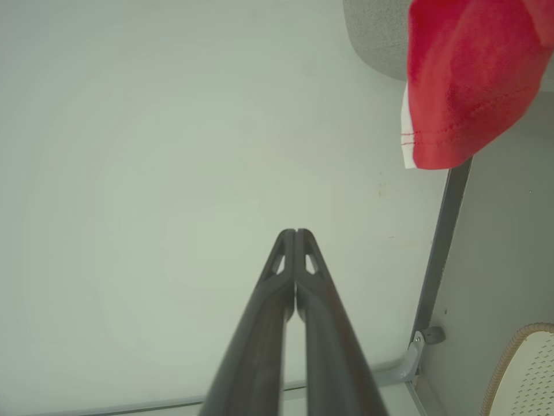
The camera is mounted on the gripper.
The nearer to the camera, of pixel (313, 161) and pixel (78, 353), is pixel (313, 161).
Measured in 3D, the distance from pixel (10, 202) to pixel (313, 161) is 58.1 cm.
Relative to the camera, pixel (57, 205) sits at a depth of 57.2 cm.
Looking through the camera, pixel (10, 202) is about 55.9 cm away.
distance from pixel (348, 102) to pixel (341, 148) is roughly 8.7 cm
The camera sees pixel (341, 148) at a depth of 57.8 cm.
